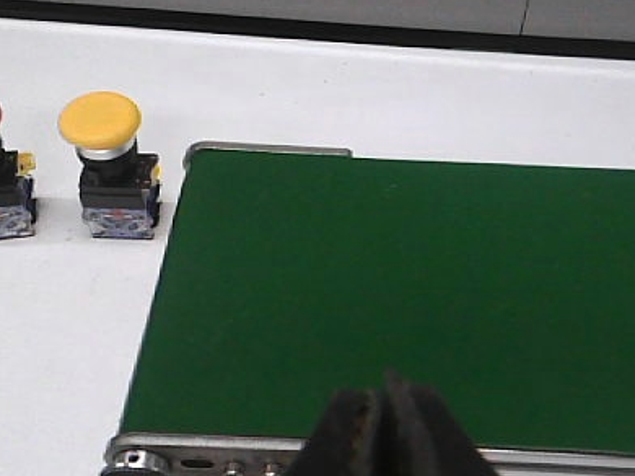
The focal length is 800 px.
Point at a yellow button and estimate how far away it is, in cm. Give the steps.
Position in the image: (100, 121)
Endpoints: (59, 120), (140, 120)
Span in pixels = 140 − 59 = 81 px
Real span ≈ 3.8 cm
Depth = focal length × real span ÷ span in pixels = 800 × 3.8 ÷ 81 = 37.5 cm
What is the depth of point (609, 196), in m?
0.376
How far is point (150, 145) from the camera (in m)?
0.482
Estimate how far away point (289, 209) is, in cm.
36.3
